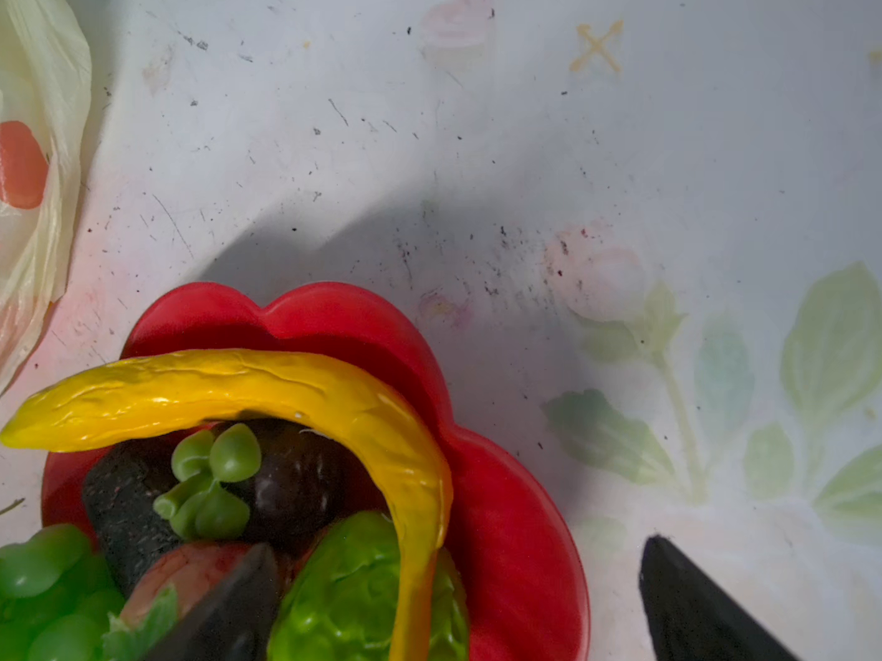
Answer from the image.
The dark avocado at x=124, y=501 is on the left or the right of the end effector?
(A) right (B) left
(B) left

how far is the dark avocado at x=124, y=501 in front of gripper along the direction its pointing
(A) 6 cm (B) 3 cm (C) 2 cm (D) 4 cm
(A) 6 cm

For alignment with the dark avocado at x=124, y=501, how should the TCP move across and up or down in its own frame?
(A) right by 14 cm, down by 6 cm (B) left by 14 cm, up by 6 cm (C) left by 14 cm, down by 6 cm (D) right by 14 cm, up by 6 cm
(C) left by 14 cm, down by 6 cm

